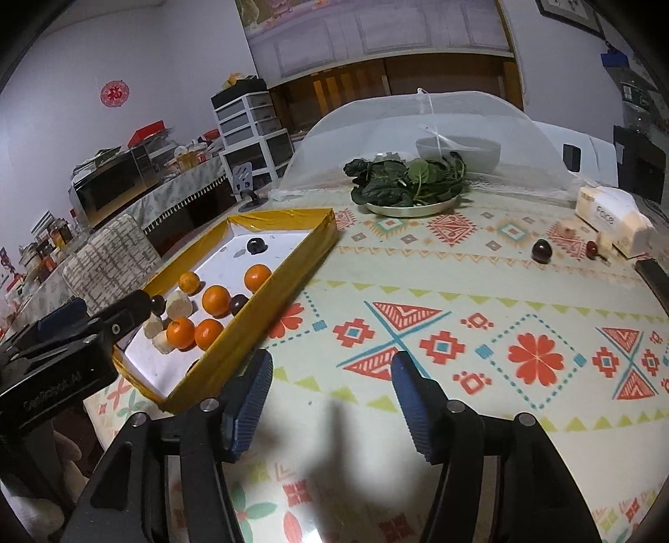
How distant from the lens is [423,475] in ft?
0.39

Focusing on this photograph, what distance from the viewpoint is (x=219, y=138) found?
146.8 centimetres

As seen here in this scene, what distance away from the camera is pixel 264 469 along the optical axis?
143mm

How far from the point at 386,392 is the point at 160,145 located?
199.4 centimetres

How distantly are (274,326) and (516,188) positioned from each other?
46.7 centimetres

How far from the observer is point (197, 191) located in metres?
1.37

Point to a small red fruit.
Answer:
(592,247)

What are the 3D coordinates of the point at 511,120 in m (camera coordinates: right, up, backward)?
(0.358, 0.334, -0.330)

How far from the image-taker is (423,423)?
0.07 metres

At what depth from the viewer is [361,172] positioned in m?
0.42

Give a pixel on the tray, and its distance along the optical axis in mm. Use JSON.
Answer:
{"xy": [268, 309], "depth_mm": 245}

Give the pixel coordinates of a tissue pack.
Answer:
[611, 219]

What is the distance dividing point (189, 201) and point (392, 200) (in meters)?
1.41

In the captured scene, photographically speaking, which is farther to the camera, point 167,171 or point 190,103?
point 190,103

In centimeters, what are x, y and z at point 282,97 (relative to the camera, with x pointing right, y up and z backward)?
(-33.1, 132.5, -140.3)

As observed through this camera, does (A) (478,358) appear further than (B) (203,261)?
No

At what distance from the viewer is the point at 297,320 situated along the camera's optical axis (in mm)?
255

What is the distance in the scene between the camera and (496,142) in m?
0.38

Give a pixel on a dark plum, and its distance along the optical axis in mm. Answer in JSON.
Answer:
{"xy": [542, 251], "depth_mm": 217}

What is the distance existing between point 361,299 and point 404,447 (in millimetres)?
152

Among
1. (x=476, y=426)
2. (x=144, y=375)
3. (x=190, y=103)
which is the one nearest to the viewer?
(x=476, y=426)

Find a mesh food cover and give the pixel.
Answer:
[418, 125]
